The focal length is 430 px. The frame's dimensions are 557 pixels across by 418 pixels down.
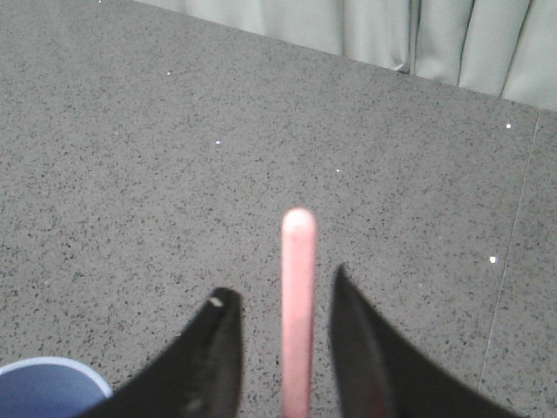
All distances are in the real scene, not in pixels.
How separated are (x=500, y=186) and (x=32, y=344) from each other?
0.40 metres

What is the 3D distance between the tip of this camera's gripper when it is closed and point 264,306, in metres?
0.20

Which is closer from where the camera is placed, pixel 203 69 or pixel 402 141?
pixel 402 141

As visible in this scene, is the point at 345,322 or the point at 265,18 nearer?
the point at 345,322

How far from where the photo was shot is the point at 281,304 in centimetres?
31.1

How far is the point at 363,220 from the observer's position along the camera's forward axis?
1.207 ft

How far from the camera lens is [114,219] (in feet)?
1.20

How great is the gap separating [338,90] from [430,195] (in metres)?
0.18

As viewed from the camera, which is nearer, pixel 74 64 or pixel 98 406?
pixel 98 406

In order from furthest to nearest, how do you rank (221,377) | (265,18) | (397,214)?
(265,18) > (397,214) > (221,377)

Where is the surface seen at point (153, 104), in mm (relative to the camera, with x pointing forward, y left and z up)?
(482, 137, 105)

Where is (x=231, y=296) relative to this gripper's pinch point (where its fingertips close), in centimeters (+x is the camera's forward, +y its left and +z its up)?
(-1.2, 1.4, 0.8)

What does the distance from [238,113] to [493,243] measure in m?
0.28

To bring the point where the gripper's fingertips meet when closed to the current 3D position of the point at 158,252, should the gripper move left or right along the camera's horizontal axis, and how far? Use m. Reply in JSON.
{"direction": "left", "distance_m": 0.096}

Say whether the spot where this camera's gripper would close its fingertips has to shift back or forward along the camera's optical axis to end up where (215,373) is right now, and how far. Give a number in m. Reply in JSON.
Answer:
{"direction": "back", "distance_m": 0.036}

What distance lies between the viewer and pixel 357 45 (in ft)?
1.78

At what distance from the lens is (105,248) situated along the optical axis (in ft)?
1.13

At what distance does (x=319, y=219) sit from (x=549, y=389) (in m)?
0.20

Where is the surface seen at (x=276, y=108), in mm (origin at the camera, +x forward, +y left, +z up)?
(480, -1, 101)

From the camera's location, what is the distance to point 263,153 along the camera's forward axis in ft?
1.40

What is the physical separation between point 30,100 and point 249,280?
0.35 metres

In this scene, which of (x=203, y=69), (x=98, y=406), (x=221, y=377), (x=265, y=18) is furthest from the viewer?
(x=265, y=18)

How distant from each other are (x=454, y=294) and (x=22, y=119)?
0.45m

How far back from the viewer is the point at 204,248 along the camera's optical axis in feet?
1.14

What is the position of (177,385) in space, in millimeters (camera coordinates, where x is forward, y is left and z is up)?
(70, 16, -30)

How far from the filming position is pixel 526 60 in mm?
458

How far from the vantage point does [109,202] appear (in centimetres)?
38.0
